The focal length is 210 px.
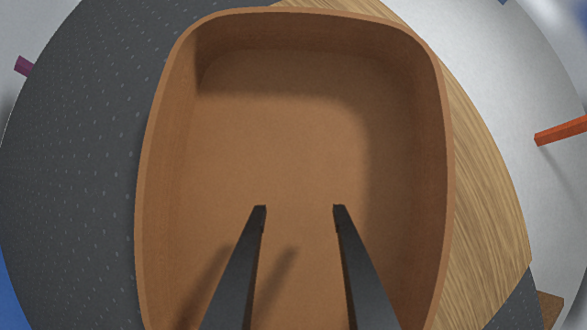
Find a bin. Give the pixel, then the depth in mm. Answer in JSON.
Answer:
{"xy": [298, 154], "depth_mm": 162}

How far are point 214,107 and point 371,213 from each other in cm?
15.8

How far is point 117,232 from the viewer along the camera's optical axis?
0.519 feet

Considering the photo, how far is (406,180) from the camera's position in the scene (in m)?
0.157

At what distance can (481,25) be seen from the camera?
3.322 ft

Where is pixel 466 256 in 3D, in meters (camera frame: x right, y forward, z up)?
(0.173, 0.147, -0.091)

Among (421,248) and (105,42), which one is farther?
(105,42)

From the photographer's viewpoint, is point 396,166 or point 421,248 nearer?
point 421,248

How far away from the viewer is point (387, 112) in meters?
0.166

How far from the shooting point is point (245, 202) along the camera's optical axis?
158mm

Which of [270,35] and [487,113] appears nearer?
[270,35]

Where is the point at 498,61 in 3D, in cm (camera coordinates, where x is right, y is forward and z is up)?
(162.4, 95.3, 81.8)

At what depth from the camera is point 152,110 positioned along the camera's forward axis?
0.393ft

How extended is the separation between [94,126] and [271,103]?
230 mm

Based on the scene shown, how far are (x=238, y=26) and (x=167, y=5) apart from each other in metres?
0.185

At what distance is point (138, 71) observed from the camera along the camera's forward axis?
185 millimetres

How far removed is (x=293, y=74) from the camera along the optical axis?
17.3cm

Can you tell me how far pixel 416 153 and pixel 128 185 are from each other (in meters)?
0.267
